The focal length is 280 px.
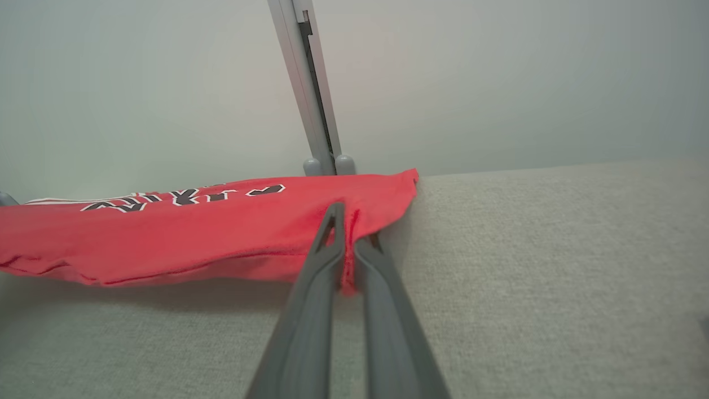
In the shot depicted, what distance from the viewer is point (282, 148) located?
1.881ft

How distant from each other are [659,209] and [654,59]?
0.372 m

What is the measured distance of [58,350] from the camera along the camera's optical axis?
0.549 ft

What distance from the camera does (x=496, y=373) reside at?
0.129 m

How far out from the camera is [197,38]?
0.452 meters

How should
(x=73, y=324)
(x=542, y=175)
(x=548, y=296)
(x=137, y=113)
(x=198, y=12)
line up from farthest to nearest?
(x=137, y=113), (x=198, y=12), (x=542, y=175), (x=73, y=324), (x=548, y=296)

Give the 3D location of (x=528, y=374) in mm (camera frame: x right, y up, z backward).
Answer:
(81, -81, -126)

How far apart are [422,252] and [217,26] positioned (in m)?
0.485

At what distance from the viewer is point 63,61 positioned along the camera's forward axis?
0.489 meters

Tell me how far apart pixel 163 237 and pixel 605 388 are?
25.3 cm

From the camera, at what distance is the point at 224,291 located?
0.189 m

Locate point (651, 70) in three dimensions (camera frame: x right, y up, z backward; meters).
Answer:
(0.462, 0.201, -0.405)

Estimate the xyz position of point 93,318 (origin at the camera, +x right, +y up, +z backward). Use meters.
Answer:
(-0.183, -0.084, -0.184)

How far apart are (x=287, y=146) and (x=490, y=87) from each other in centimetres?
38.8

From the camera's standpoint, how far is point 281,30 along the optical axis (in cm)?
43.8

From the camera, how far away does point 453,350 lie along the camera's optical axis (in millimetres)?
140

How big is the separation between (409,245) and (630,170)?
0.759ft

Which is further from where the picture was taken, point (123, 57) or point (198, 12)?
point (123, 57)

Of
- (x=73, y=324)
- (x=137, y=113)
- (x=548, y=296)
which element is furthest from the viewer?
(x=137, y=113)

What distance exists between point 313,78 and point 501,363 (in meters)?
0.494

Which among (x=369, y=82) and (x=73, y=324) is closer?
(x=73, y=324)

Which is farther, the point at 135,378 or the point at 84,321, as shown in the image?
the point at 84,321

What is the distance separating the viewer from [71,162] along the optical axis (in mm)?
646
